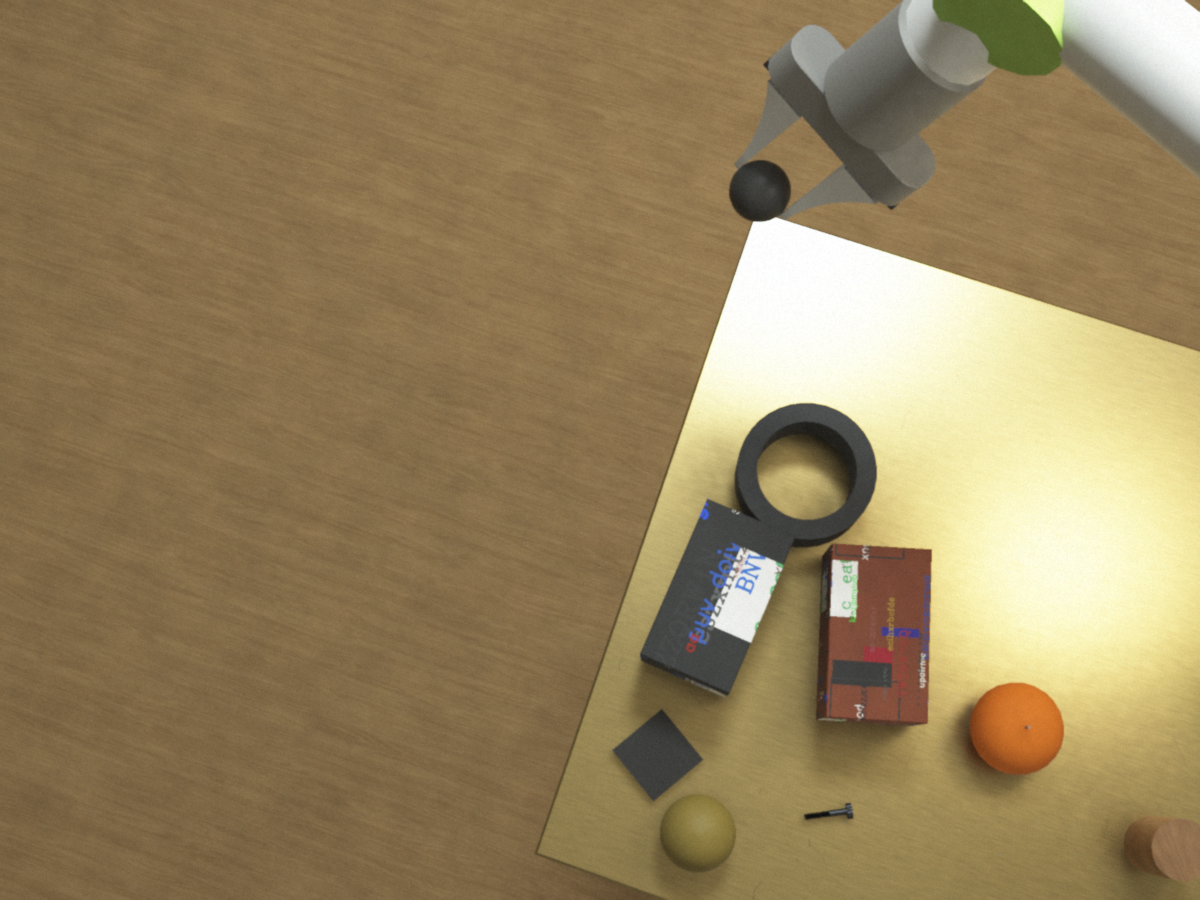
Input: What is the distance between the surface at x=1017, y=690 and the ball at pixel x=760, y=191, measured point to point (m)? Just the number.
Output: 0.43
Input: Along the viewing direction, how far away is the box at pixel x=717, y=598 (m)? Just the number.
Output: 1.18
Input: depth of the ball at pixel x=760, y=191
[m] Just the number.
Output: 1.01
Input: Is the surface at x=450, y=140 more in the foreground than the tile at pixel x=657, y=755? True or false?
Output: false
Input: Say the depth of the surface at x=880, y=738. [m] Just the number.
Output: 1.23
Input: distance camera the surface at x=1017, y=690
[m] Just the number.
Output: 1.18
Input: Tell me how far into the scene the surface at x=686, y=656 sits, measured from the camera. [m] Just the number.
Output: 1.17
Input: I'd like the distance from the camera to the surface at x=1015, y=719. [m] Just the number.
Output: 1.17
